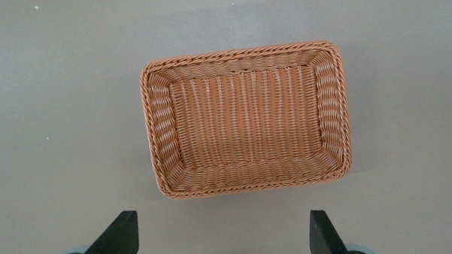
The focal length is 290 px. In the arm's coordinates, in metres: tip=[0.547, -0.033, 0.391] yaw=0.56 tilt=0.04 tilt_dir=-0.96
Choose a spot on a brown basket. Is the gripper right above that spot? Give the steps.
Brown basket: pixel (250, 119)
Spot straight below the gripper: (237, 113)
Gap right in the picture ≈ 0.024 m
Gap up in the picture ≈ -0.011 m
Picture right, in the arm's axes = (cos(yaw), sin(yaw)) = (cos(0.56), sin(0.56)) = (0.847, 0.531)
Picture up, in the arm's axes = (-sin(yaw), cos(yaw)) = (-0.531, 0.847)
Move = gap right × picture right + gap up × picture up = 0.024 × (0.847, 0.531) + (-0.011) × (-0.531, 0.847) = (0.026, 0.003) m
Goal = tip + move = (0.547, -0.033) + (0.026, 0.003) = (0.573, -0.030) m
Length of the move = √(0.026² + 0.003²) = 0.026 m
Lined up (within 0.02 m)? 0.026 ≥ 0.02, so no
